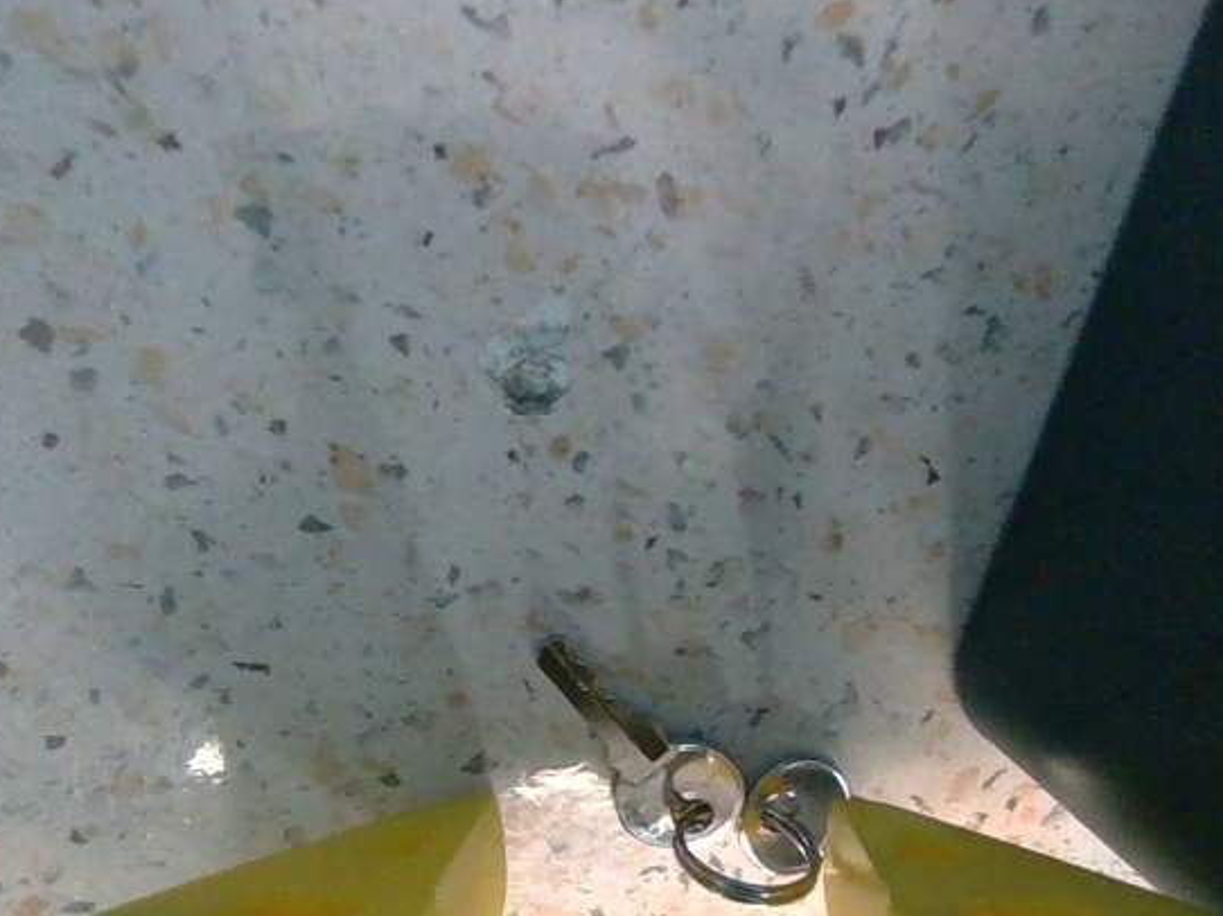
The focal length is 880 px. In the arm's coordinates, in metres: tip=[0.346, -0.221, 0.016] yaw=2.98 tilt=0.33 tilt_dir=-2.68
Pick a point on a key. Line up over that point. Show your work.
Key: at (592, 698)
Where the gripper would land: (654, 823)
Error right in the picture: about -0.007 m
Error up in the picture: about 0.017 m
Picture right, in the arm's axes = (cos(yaw), sin(yaw)) = (cos(2.98), sin(2.98)) = (-0.987, 0.161)
Picture up, in the arm's axes = (-sin(yaw), cos(yaw)) = (-0.161, -0.987)
Move = error right * picture right + error up * picture up = -0.007 * (-0.987, 0.161) + 0.017 * (-0.161, -0.987) = (0.004, -0.018) m
Target = tip + move = (0.346, -0.221) + (0.004, -0.018) = (0.350, -0.239) m
Length of the move = sqrt(0.004^2 + (-0.018)^2) = 0.018 m
Already lined up (within 0.02 m)? 0.018 < 0.02, so yes
